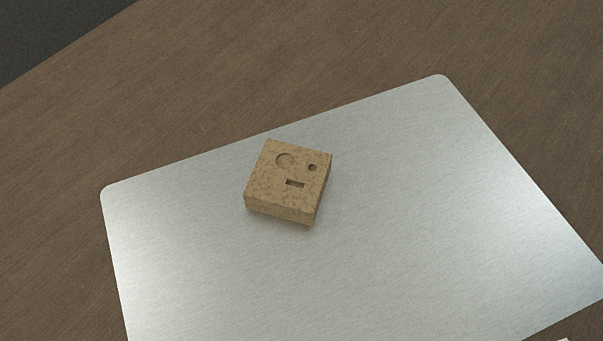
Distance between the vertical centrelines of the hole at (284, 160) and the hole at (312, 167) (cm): 2.8
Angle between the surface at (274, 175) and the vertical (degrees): 90
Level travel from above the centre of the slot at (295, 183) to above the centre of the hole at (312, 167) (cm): 2.5
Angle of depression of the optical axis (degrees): 59
